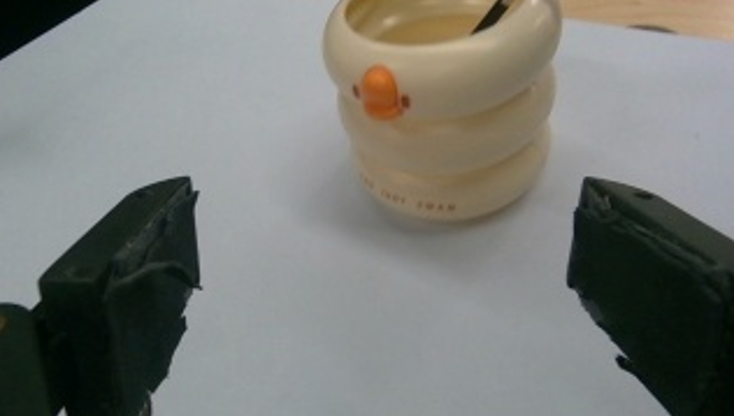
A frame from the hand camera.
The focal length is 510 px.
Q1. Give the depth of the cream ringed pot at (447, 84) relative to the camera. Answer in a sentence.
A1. Measured from the camera, the cream ringed pot at (447, 84) is 18.9 cm away.

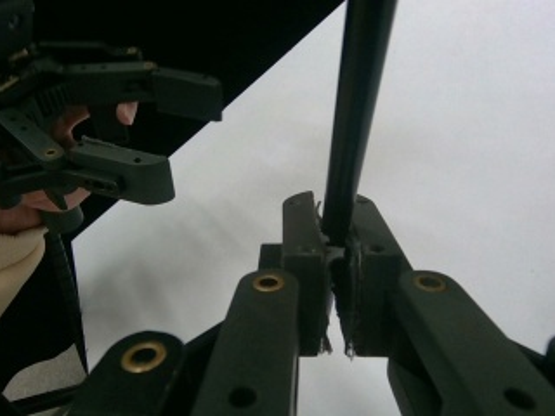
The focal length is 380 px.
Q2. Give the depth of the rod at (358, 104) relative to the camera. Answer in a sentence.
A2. Measured from the camera, the rod at (358, 104) is 6.8 cm away.

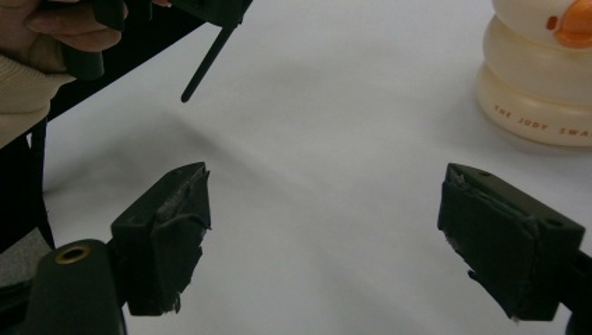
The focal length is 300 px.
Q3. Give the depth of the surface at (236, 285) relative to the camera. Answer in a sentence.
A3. Measured from the camera, the surface at (236, 285) is 19.7 cm away.

